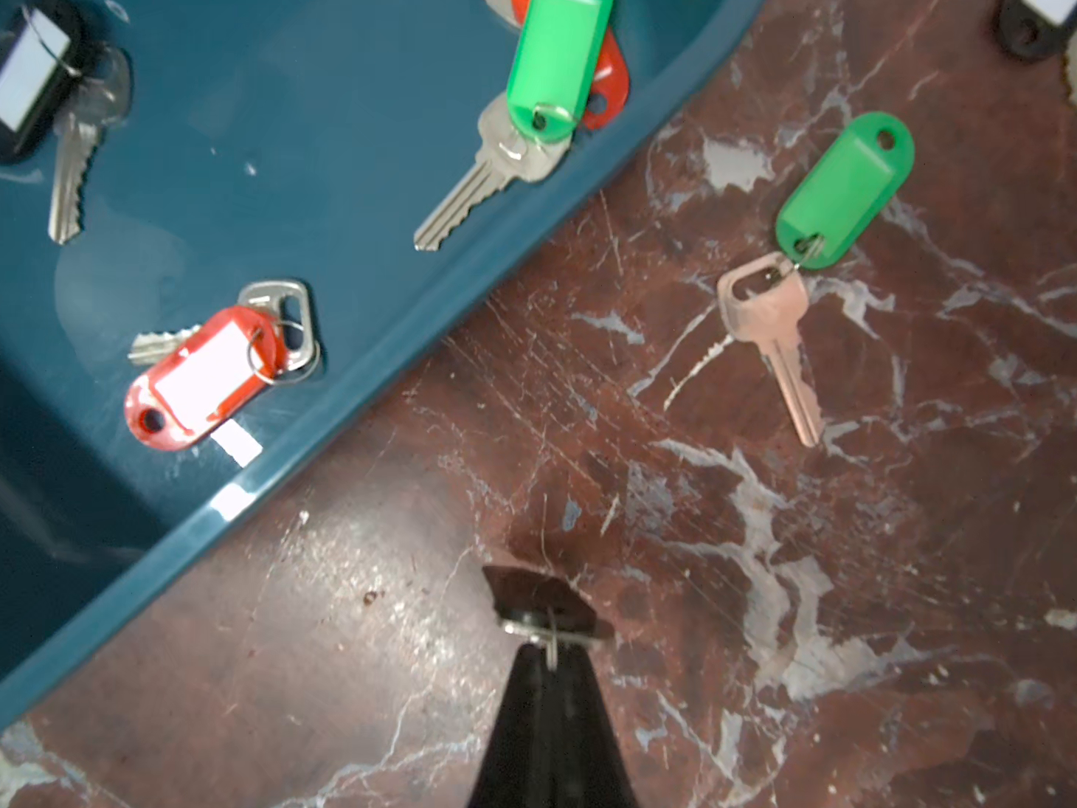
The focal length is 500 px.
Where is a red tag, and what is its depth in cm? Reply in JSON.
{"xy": [232, 356], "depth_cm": 13.6}
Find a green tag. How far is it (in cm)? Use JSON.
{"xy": [861, 169], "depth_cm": 14.3}
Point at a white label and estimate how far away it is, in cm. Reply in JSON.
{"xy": [21, 80], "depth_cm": 13.8}
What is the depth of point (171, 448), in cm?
13.9
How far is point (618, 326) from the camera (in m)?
0.145
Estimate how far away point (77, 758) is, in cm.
14.5
